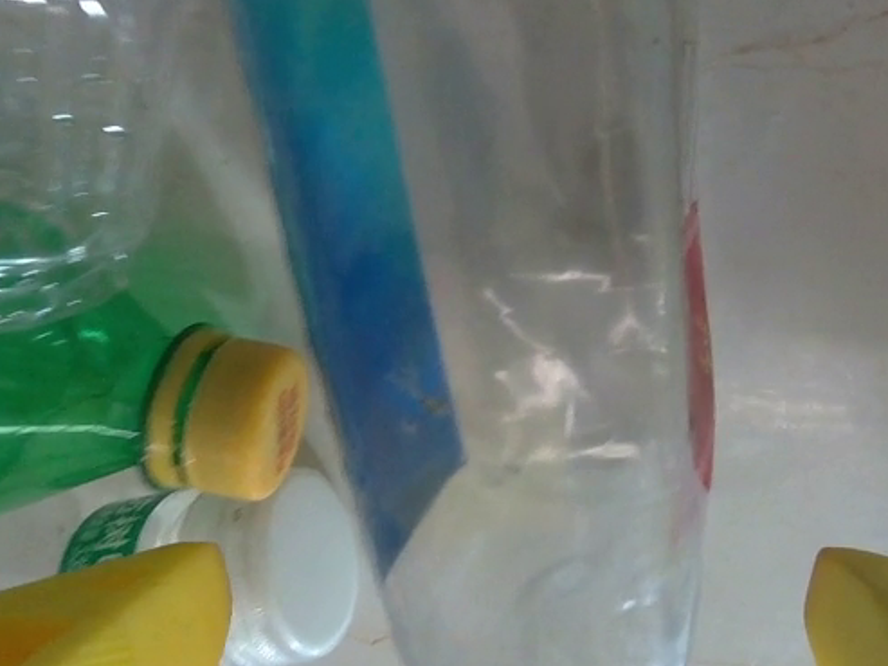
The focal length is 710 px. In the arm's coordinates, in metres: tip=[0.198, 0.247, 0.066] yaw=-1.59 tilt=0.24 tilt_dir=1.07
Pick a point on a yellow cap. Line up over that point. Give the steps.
Yellow cap: pixel (227, 407)
Where the gripper would land: (560, 449)
Error right in the picture ≈ -0.056 m
Error up in the picture ≈ 0.008 m
Picture right, in the arm's axes = (cos(yaw), sin(yaw)) = (cos(-1.59), sin(-1.59)) = (-0.019, -1.000)
Picture up, in the arm's axes = (-sin(yaw), cos(yaw)) = (1.000, -0.019)
Move = error right × picture right + error up × picture up = -0.056 × (-0.019, -1.000) + 0.008 × (1.000, -0.019) = (0.009, 0.056) m
Goal = tip + move = (0.198, 0.247) + (0.009, 0.056) = (0.207, 0.303) m
Length of the move = √(0.009² + 0.056²) = 0.057 m
Lined up before the move (within 0.02 m)? 0.057 ≥ 0.02, so no
